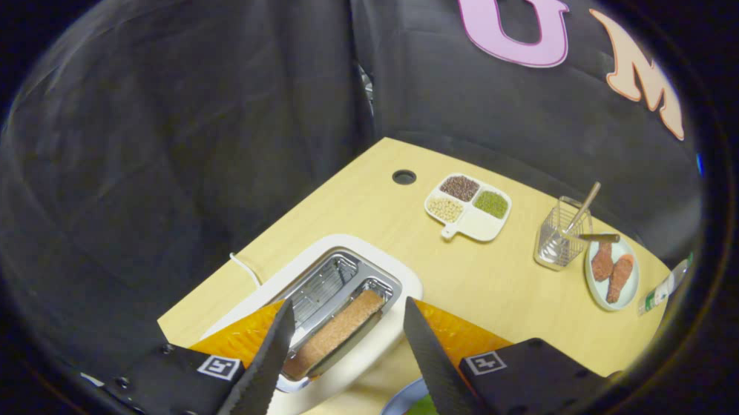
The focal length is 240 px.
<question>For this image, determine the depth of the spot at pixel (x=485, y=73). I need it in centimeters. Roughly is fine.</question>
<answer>48</answer>
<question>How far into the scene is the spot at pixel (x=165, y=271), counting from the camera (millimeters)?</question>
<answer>454</answer>
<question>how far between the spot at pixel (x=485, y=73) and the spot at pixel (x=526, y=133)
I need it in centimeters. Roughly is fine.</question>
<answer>21</answer>
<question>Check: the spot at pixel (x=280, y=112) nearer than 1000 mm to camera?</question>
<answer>Yes.</answer>
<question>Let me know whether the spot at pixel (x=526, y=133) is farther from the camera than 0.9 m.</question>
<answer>No.</answer>
